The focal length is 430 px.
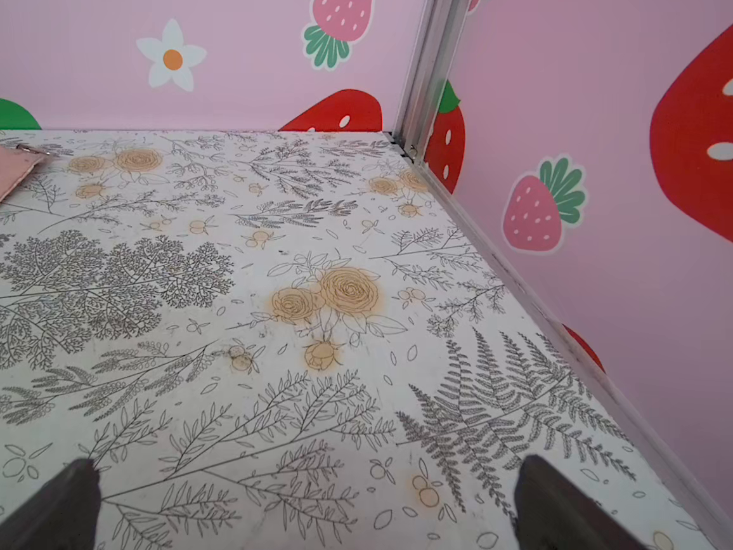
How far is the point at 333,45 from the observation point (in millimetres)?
437

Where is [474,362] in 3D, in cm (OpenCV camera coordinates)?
(6.1, 4.7, 26.7)

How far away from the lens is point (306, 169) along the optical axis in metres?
0.388

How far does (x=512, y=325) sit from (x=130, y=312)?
239mm

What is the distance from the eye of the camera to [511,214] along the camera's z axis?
40.9 centimetres

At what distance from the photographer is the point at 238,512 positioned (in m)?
0.179

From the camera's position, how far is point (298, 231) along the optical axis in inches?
12.61

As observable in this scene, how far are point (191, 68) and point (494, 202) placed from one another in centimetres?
32.5

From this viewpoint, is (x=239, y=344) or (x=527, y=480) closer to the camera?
(x=527, y=480)

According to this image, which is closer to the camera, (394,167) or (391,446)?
(391,446)

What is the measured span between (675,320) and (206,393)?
0.922 ft

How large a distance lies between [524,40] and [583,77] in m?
0.072

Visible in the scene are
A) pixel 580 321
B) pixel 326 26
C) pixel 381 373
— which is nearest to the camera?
pixel 381 373

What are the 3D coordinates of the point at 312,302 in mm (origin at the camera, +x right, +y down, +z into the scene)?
(-36, 16, 271)

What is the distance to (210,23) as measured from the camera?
1.245ft

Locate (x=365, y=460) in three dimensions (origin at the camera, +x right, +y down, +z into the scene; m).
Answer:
(-0.002, 0.081, 0.209)

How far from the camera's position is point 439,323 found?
283 millimetres

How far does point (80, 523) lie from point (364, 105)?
1.562 ft

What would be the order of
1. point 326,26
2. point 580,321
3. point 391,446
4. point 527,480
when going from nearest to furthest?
point 527,480 < point 391,446 < point 580,321 < point 326,26

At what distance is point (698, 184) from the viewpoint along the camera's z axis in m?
0.271

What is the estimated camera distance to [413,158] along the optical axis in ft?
1.739

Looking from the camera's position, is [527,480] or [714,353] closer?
[527,480]

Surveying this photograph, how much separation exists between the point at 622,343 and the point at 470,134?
23.0 centimetres
